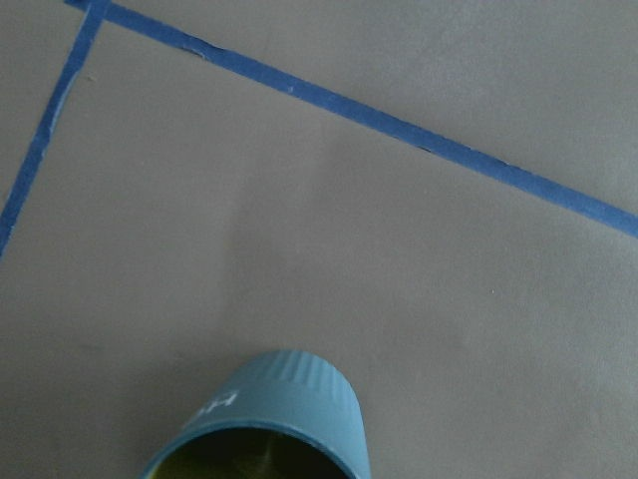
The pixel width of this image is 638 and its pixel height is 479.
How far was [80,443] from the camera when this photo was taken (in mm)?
248

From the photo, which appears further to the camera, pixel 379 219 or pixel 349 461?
pixel 379 219

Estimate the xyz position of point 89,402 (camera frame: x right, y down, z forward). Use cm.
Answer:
(-12.4, 8.9, 24.8)

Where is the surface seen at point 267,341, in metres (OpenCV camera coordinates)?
(-0.028, 0.055, 0.244)

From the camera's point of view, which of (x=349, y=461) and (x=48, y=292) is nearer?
(x=349, y=461)

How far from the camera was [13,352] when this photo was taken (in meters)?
0.249

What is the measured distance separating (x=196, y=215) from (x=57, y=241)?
77 mm

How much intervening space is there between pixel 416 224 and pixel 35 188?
0.204 metres

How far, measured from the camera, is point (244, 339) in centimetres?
24.4

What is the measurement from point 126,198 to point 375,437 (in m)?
0.183

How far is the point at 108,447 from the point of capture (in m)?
0.248

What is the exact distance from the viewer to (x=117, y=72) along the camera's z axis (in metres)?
0.245

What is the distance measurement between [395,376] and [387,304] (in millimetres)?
38

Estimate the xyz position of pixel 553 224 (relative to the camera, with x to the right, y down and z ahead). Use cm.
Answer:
(12.0, -0.7, 23.6)

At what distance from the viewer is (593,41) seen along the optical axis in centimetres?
23.4

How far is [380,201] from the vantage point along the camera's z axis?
0.787 feet

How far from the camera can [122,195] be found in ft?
0.805

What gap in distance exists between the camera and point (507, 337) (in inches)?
9.37

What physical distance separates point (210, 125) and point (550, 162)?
17.7cm

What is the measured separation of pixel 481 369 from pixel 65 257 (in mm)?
228

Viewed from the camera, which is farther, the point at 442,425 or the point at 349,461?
the point at 442,425
